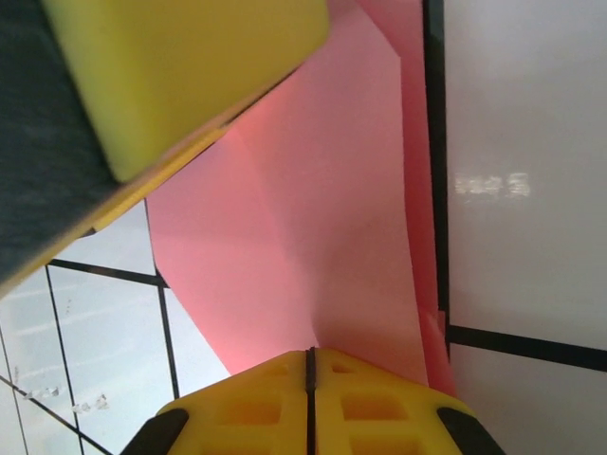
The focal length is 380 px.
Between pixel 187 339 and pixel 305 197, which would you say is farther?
pixel 187 339

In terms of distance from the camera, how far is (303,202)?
0.306 feet

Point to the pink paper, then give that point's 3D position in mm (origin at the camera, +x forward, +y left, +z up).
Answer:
(313, 209), at (92, -3, 5)

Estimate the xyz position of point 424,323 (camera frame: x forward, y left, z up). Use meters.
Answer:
(0.080, -0.026, -0.020)

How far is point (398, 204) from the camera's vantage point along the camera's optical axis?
0.260 ft

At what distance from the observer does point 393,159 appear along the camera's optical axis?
0.078 metres

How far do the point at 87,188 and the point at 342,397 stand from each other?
5.6cm

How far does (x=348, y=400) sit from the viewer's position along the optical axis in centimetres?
7.0

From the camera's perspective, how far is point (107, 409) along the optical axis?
0.182m

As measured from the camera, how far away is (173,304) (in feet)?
0.440

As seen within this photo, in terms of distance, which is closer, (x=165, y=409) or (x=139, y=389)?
(x=165, y=409)

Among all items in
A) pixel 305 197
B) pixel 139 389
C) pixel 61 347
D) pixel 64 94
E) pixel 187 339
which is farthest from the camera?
pixel 61 347

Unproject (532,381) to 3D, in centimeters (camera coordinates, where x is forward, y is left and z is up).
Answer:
(7.1, -4.4, -2.9)

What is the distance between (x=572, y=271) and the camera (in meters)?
0.064

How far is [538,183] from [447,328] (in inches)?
1.32

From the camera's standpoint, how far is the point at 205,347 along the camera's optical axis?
12.8 cm

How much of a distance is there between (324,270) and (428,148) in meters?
0.038
